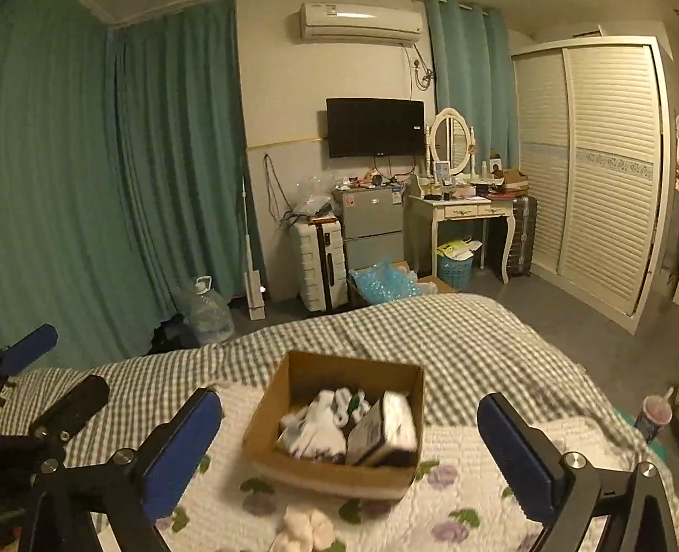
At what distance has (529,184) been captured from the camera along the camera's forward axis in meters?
2.278

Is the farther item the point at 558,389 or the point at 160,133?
the point at 160,133

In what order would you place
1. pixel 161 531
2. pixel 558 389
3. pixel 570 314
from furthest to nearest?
pixel 570 314
pixel 558 389
pixel 161 531

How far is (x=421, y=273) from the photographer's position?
224.8cm

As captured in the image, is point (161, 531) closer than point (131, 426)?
Yes

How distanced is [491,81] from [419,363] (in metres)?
2.605

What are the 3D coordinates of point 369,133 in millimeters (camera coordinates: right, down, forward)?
(203, -1007, 2014)

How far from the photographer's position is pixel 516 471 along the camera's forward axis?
68mm

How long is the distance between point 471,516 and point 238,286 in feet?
7.356

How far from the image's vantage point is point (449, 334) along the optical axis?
0.650m

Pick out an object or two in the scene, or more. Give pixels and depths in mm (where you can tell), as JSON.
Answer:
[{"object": "water jug", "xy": [206, 310]}, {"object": "label", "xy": [384, 435], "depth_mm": 329}, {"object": "suitcase", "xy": [318, 267], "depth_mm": 1908}, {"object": "cardboard box", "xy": [301, 470], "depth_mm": 320}, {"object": "flowered quilt", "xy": [451, 532], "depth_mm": 269}, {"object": "checked bedspread", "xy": [401, 327], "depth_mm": 701}]

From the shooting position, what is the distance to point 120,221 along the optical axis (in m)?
1.710

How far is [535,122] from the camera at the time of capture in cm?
200.0

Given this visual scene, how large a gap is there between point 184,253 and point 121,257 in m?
0.511

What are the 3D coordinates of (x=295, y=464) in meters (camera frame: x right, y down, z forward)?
(-0.054, 0.222, 0.316)

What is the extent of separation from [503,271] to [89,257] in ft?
9.281

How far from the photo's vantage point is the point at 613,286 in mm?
1559

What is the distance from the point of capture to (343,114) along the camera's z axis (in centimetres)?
191.4
